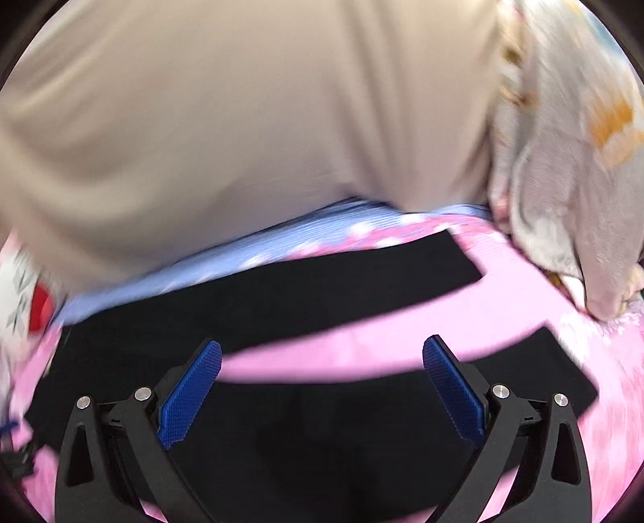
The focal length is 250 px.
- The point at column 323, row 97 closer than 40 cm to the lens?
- Yes
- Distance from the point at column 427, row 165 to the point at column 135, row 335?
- Around 55.6 cm
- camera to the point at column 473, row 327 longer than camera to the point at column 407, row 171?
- No
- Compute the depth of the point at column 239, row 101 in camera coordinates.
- Around 27.3 cm
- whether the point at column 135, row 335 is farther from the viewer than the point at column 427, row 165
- No
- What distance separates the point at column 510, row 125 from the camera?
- Around 26.8 cm
